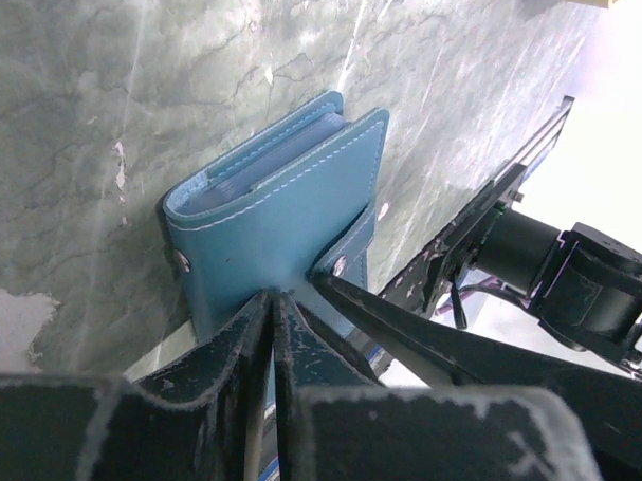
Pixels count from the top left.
I'm trying to figure out if the card holder located at (x=279, y=216) or pixel (x=543, y=146) is closer to the camera. Which?
A. pixel (x=543, y=146)
B. the card holder located at (x=279, y=216)
B. the card holder located at (x=279, y=216)
How far away does pixel (x=585, y=259) sit from the point where this was shot?
A. 521 millimeters
B. 368 millimeters
B. 368 millimeters
From the viewpoint of this shot, is pixel (x=493, y=208) under 170 millimeters away?
A. Yes
B. No
B. No
Depth to pixel (x=460, y=232), please.
A. 760 millimeters
B. 381 millimeters
B. 381 millimeters
What's the depth of pixel (x=304, y=17) in this frame?
A. 80 millimeters
B. 124 millimeters
C. 193 millimeters
D. 51 millimeters
B. 124 millimeters
what is distance of pixel (x=280, y=263) to the camera
A. 140 millimeters
B. 86 millimeters
C. 226 millimeters
A. 140 millimeters
Please estimate how far pixel (x=280, y=263) lies from the card holder located at (x=279, y=216).
A. 20 millimeters
B. 30 millimeters
A. 20 millimeters
